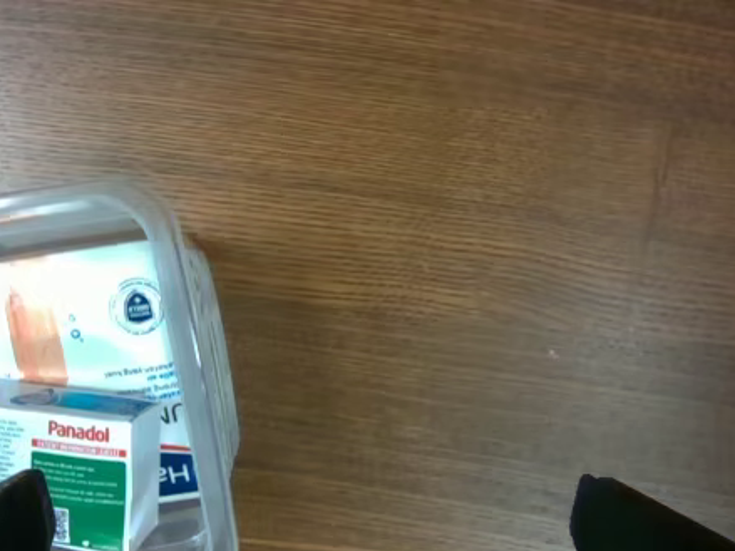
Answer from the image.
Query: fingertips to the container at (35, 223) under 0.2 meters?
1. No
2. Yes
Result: 2. Yes
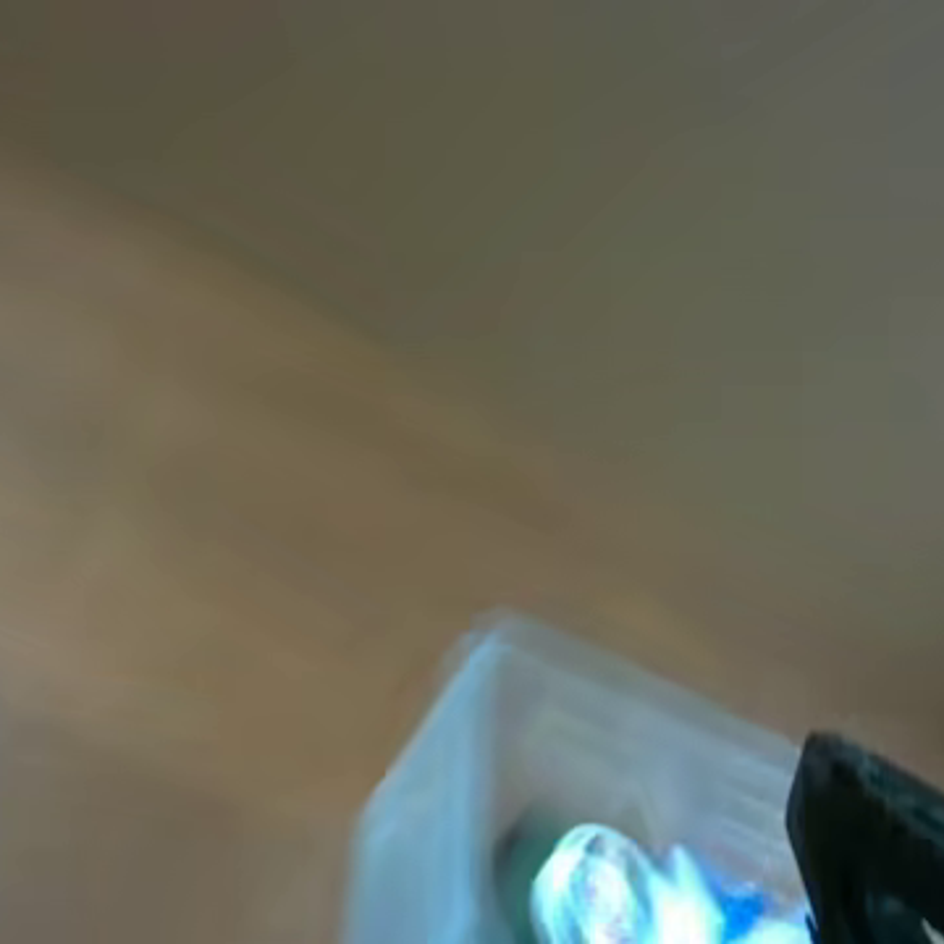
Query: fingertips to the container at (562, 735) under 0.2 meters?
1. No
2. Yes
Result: 1. No
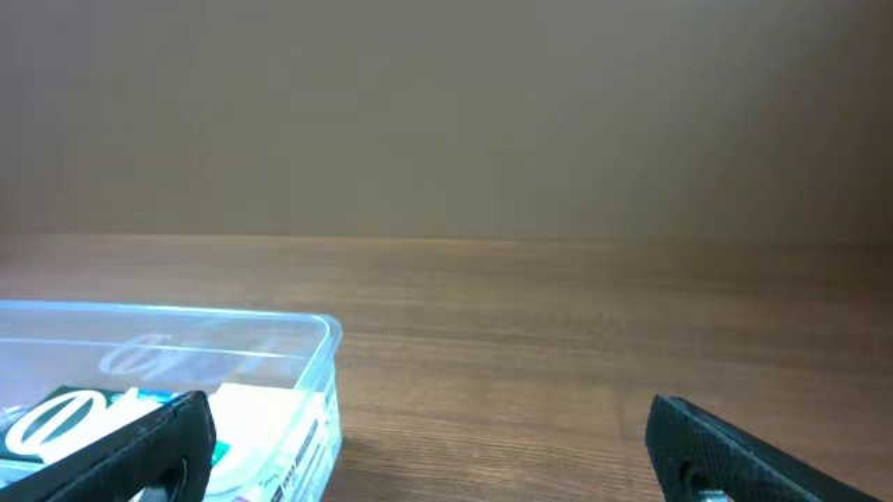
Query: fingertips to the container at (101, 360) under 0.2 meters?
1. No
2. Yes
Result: 1. No
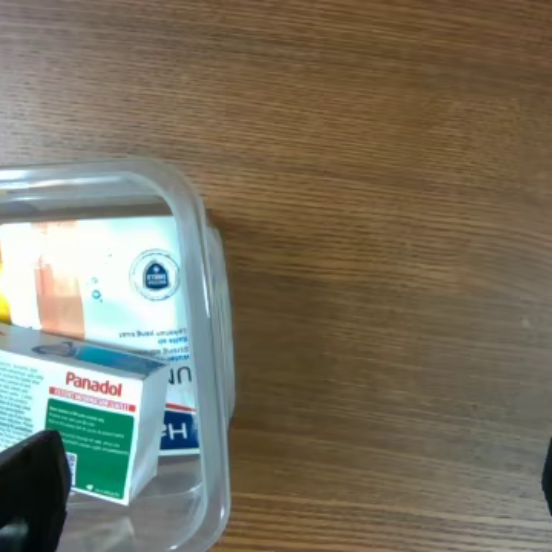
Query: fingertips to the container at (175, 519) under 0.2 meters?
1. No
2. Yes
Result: 2. Yes
